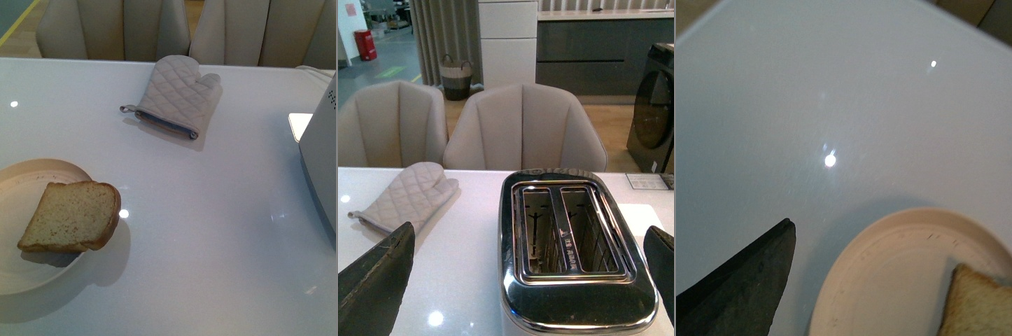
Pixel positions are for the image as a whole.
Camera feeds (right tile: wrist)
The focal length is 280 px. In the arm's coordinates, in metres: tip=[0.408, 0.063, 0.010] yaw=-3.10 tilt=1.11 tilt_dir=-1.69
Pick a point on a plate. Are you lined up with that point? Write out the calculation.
Plate: pixel (884, 274)
Where the gripper would land if lowered straight down: (830, 293)
Offset right in the picture ≈ 0.051 m
Offset up in the picture ≈ 0.022 m
Picture right, in the arm's axes = (cos(yaw), sin(yaw)) = (cos(-3.10), sin(-3.10)) = (-0.999, -0.042)
Picture up, in the arm's axes = (-sin(yaw), cos(yaw)) = (0.042, -0.999)
Move = offset right * picture right + offset up * picture up = 0.051 * (-0.999, -0.042) + 0.022 * (0.042, -0.999) = (-0.050, -0.024) m
Goal = tip + move = (0.408, 0.063) + (-0.050, -0.024) = (0.358, 0.039) m
Distance to move = sqrt((-0.050)^2 + (-0.024)^2) = 0.055 m
Lined up (within 0.02 m)? 0.055 >= 0.02, so no
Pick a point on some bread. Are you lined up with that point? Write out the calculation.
Bread: pixel (996, 308)
Where the gripper would land if lowered straight down: (830, 293)
Offset right in the picture ≈ 0.148 m
Offset up in the picture ≈ -0.006 m
Picture right, in the arm's axes = (cos(yaw), sin(yaw)) = (cos(-3.10), sin(-3.10)) = (-0.999, -0.042)
Picture up, in the arm's axes = (-sin(yaw), cos(yaw)) = (0.042, -0.999)
Move = offset right * picture right + offset up * picture up = 0.148 * (-0.999, -0.042) + (-0.006) * (0.042, -0.999) = (-0.148, 0.000) m
Goal = tip + move = (0.408, 0.063) + (-0.148, 0.000) = (0.260, 0.063) m
Distance to move = sqrt((-0.148)^2 + 0.000^2) = 0.148 m
Lined up (within 0.02 m)? 0.148 >= 0.02, so no
